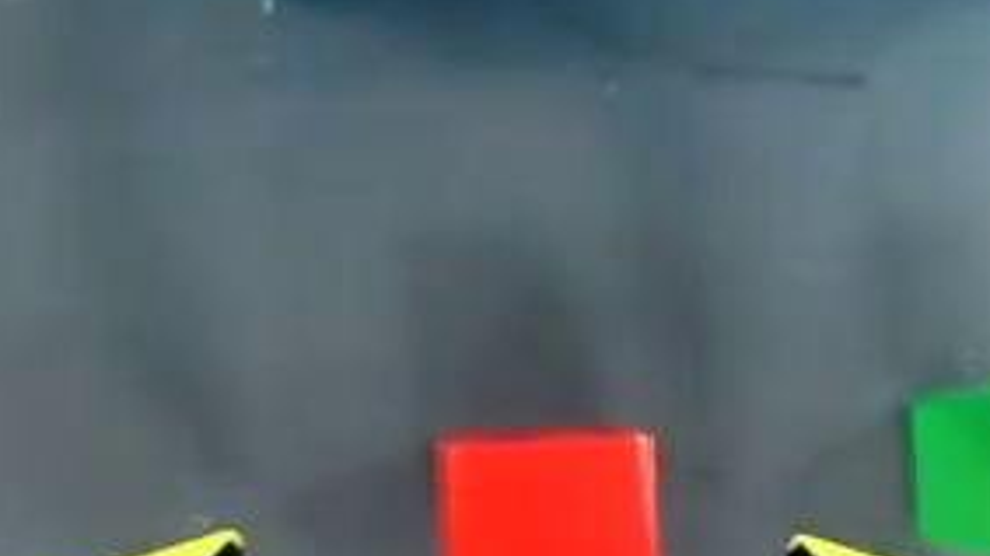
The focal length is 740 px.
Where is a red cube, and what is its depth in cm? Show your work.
Pixel: (547, 522)
Edges: (447, 543), (657, 535)
Span in the image = sqrt((657 - 447)^2 + (543 - 535)^2) = 210 px
True span: about 2.9 cm
Distance = focal length * true span / span in the image = 740 * 2.9 / 210 = 10.2 cm
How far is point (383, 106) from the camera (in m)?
0.14
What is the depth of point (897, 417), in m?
0.13
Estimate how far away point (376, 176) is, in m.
0.13
